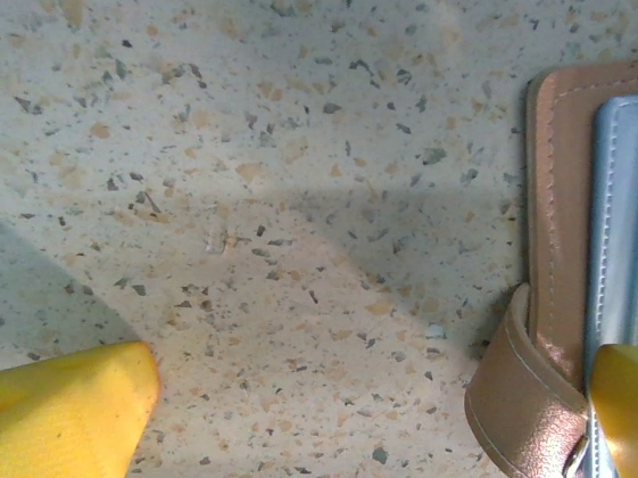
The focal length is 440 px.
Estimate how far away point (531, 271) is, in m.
0.09
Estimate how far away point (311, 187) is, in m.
0.08
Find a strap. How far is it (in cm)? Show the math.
Location: (527, 414)
Opposite edges: (467, 417), (557, 373)
Apparent size = sqrt((557 - 467)^2 + (417 - 373)^2) = 100 px
True size: about 2.0 cm
Distance from the camera = focal length * true size / apparent size = 440 * 2.0 / 100 = 8.8 cm
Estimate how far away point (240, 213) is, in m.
0.08
